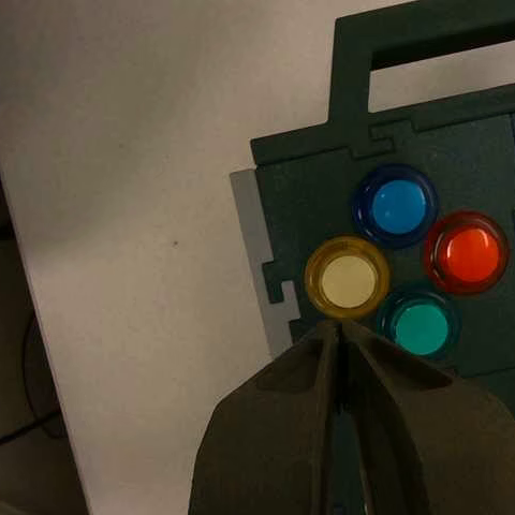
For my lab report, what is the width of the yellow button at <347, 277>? about 3.3 cm
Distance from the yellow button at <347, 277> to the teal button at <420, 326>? about 3.4 cm
